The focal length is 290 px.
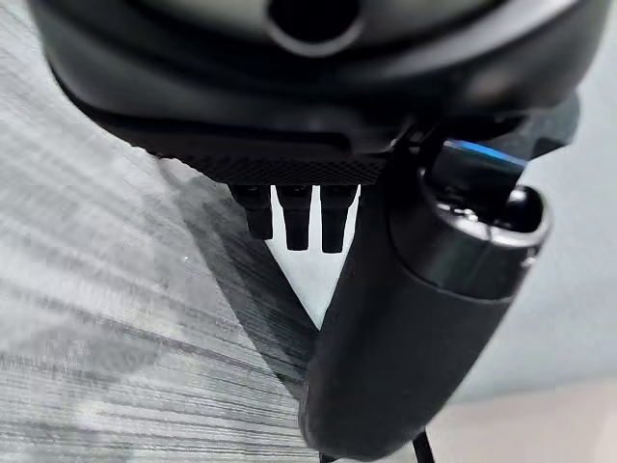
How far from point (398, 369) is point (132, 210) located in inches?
15.23

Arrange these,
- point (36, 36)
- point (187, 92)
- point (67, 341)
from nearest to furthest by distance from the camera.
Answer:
point (187, 92) < point (67, 341) < point (36, 36)

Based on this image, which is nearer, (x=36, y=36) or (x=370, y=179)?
(x=370, y=179)

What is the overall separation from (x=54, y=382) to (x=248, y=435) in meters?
0.21

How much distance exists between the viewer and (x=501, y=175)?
0.163 feet

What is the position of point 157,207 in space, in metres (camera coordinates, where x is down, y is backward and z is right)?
(-0.049, -0.386, -0.219)

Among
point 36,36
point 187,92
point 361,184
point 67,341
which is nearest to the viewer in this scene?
point 187,92

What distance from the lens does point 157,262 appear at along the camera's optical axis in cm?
35.0

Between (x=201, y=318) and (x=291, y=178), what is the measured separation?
344mm

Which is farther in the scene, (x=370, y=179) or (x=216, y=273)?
(x=216, y=273)

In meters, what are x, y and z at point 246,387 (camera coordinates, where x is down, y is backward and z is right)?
(0.185, -0.377, -0.098)

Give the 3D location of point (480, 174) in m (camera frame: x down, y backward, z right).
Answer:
(-0.012, -0.050, 0.027)

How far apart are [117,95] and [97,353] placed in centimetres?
30.0

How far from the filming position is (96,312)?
0.28m

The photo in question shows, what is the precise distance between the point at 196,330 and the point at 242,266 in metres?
0.14

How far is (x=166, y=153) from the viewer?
0.06m

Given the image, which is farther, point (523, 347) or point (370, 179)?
point (523, 347)

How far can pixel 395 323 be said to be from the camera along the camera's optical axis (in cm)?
5.7

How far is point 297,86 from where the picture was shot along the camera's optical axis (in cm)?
4.6

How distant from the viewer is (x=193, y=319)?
356 millimetres

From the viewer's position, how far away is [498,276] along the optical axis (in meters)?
0.05

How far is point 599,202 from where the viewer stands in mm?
253

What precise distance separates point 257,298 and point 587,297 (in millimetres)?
409
